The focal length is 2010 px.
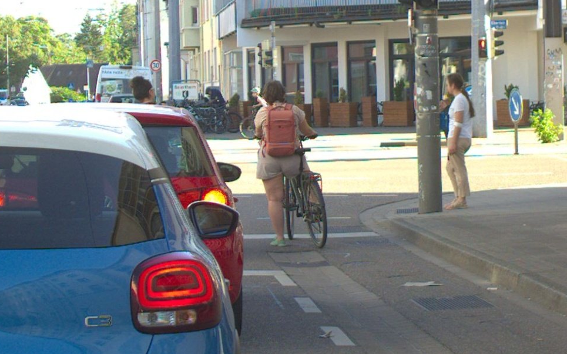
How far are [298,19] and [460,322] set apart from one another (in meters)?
57.2

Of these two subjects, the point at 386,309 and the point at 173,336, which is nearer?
the point at 173,336

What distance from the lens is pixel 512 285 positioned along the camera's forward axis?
52.2 feet

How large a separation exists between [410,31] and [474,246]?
172 ft

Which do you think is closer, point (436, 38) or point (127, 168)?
point (127, 168)

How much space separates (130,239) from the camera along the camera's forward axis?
5.69 meters

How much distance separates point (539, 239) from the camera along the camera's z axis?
59.9ft

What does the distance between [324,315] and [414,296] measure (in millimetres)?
1391

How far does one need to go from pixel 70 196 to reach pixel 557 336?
7300 millimetres

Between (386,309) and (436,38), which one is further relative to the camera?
(436,38)

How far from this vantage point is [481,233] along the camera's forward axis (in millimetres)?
19621

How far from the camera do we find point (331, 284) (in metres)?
16.8

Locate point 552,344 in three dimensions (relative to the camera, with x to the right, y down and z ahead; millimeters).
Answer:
(1604, 993, 12061)

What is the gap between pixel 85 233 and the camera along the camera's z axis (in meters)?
5.69

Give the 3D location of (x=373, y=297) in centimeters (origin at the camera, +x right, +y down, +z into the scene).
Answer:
(70, 92, 1564)

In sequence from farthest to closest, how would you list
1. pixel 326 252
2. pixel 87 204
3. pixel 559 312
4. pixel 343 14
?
1. pixel 343 14
2. pixel 326 252
3. pixel 559 312
4. pixel 87 204

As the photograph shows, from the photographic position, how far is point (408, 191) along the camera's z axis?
28.7 meters

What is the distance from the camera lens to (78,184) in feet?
19.3

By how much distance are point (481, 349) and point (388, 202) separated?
48.0ft

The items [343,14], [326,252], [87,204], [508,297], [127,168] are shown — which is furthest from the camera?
[343,14]

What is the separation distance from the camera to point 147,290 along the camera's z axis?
5.74 m

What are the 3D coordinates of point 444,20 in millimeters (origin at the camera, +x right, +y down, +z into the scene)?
(5540, -5361, 69225)

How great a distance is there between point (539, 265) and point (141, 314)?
10.5 m
